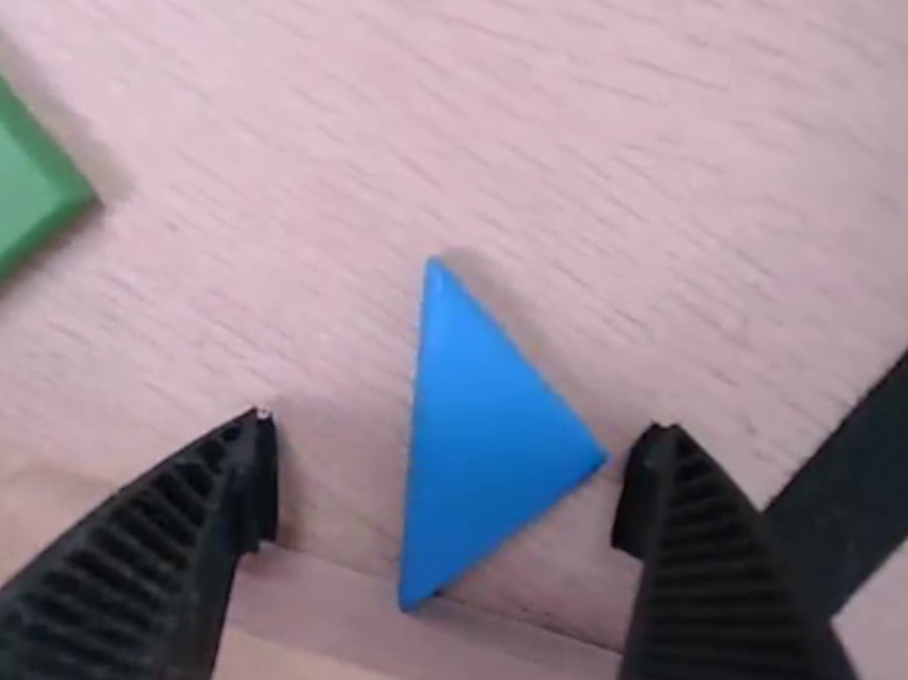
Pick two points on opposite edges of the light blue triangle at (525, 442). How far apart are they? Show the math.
Actual span ≈ 2.5 cm
Opposite edges: (413, 433), (602, 449)
Span in pixels = √((602 - 413)² + (449 - 433)²) = 190 px
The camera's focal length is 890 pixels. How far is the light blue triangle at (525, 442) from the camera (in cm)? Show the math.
Depth = focal length × actual span / span in pixels = 890 × 2.5 / 190 = 11.7 cm
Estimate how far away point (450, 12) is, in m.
0.109
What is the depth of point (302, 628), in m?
0.127
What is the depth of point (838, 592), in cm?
12.4
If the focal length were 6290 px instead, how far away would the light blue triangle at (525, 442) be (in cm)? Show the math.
Depth = focal length × actual span / span in pixels = 6290 × 2.5 / 190 = 82.8 cm
